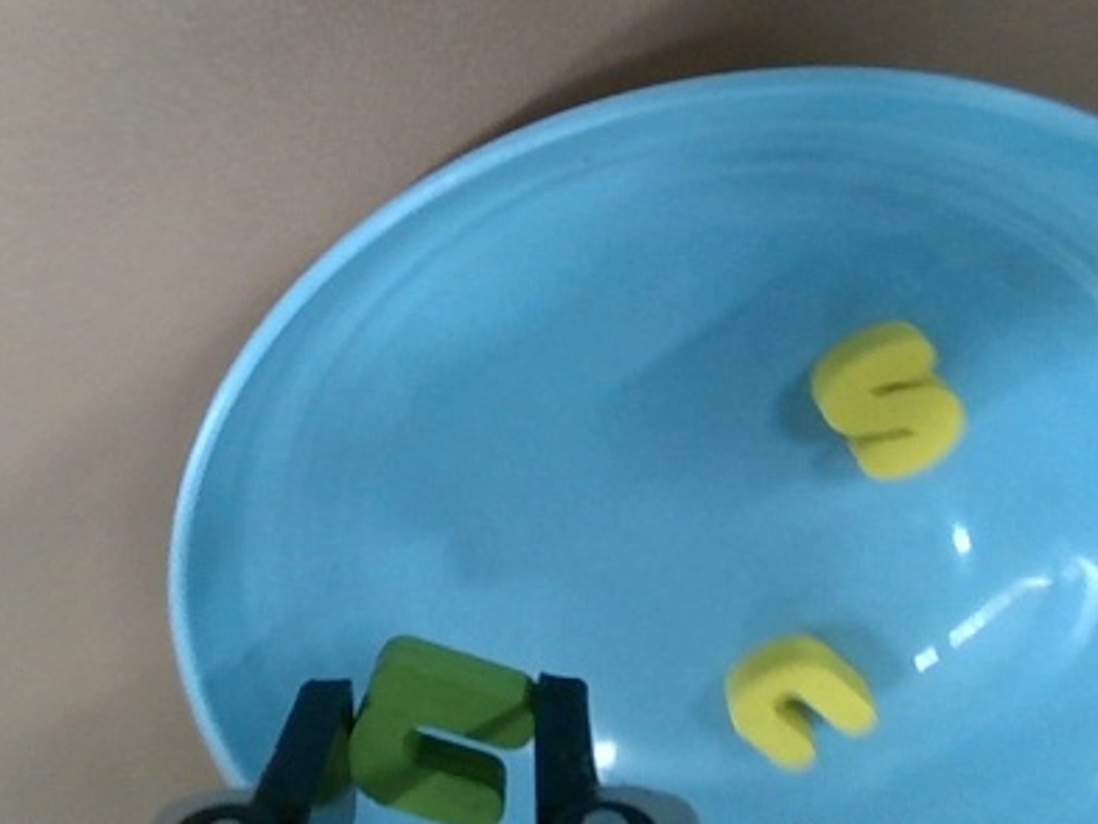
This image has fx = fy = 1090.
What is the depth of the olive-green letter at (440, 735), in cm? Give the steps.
Real span ≈ 2.3 cm
Edges: (415, 813), (468, 654)
Apparent span = sqrt((468 - 415)^2 + (813 - 654)^2) = 168 px
Depth = focal length * real span / apparent span = 1090 * 2.3 / 168 = 14.9 cm
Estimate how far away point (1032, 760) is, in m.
0.206
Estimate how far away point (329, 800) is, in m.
0.142
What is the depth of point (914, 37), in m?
0.160
